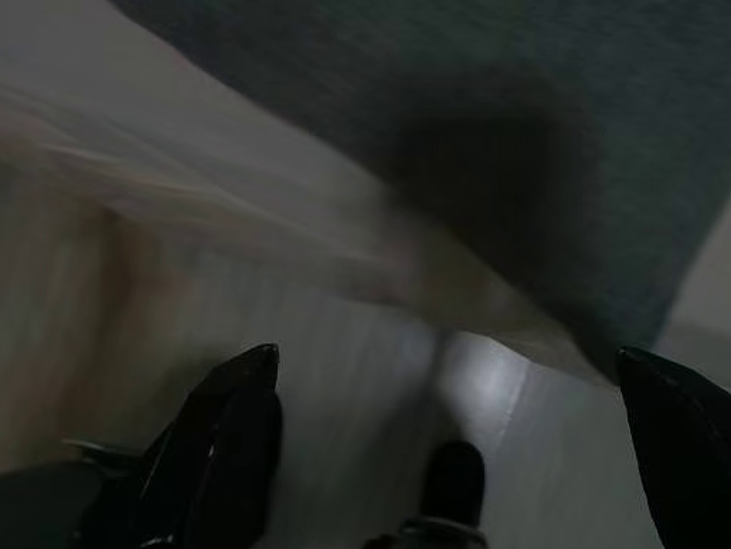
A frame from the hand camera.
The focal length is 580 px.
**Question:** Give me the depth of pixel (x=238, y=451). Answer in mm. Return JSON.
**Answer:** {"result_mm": 87}

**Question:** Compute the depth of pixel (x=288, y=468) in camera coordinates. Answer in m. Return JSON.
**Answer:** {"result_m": 0.681}

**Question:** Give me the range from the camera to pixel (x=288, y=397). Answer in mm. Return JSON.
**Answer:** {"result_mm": 692}

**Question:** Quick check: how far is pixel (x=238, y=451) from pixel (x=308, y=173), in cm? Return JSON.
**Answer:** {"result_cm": 18.8}

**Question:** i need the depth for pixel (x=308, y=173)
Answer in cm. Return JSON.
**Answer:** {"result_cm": 26.0}

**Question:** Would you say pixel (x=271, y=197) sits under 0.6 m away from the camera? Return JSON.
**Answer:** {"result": true}

